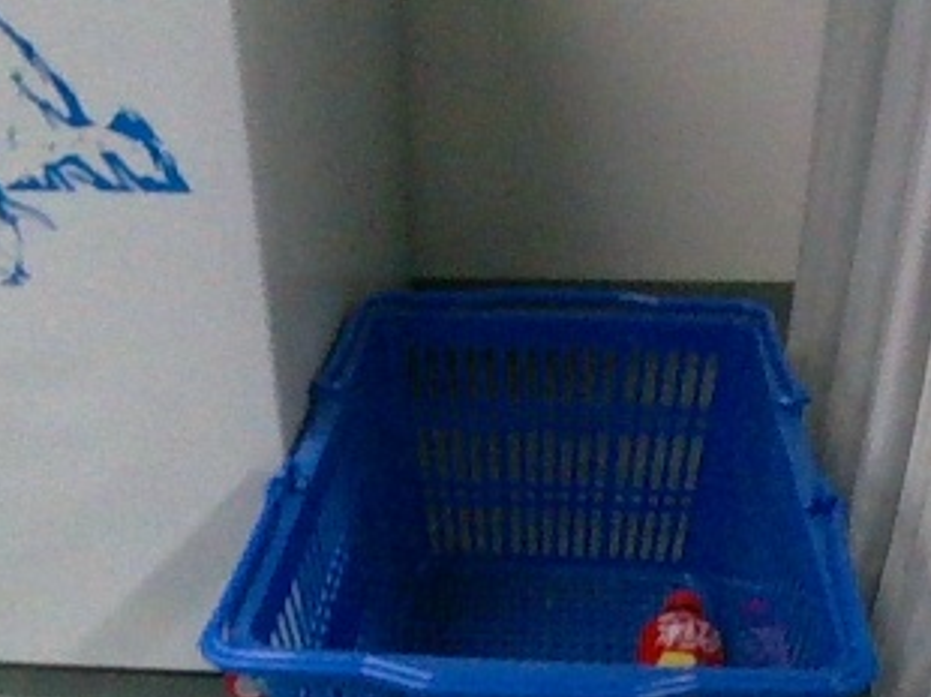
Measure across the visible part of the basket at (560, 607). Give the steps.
True size: about 33.2 cm
Edge pixels: (229, 588), (865, 626)
Size in pixels = sqrt((865 - 229)^2 + (626 - 588)^2) = 637 px
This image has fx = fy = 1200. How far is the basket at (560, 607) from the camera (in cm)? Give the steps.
Distance from the camera = focal length * true size / size in pixels = 1200 * 33.2 / 637 = 62.5 cm
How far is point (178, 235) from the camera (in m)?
0.706
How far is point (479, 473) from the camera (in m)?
0.977
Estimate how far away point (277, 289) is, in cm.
74.7
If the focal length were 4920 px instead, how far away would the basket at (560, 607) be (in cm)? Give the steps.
Distance from the camera = focal length * true size / size in pixels = 4920 * 33.2 / 637 = 256.4 cm
